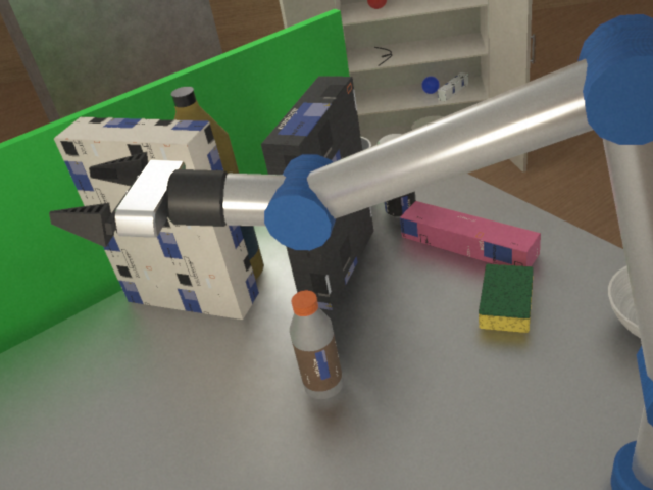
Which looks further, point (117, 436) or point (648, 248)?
point (117, 436)

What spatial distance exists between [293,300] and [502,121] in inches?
15.01

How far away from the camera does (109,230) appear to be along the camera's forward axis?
54.3cm

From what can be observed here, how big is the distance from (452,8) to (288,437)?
2.128 metres

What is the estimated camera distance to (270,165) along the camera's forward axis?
2.733ft

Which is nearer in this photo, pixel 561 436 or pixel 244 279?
pixel 561 436

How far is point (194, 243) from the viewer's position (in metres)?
0.906

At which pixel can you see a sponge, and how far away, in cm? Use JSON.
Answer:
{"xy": [506, 298], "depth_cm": 88.2}

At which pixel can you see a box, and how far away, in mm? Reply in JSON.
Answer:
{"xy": [179, 252], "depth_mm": 929}

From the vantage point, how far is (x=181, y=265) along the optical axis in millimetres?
946

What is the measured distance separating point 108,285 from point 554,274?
798 millimetres

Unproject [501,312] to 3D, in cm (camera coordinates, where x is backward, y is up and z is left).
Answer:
(-86.3, -8.8, -22.6)

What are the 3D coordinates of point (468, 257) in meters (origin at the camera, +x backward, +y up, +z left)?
(-1.007, -0.019, -0.214)

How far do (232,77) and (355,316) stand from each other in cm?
53.8

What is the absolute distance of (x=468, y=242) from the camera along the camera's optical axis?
3.249 feet

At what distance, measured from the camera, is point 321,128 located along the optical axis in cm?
85.4

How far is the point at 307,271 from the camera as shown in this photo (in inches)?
36.56

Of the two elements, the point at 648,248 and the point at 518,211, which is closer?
the point at 648,248

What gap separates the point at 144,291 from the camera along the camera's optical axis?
101.6cm
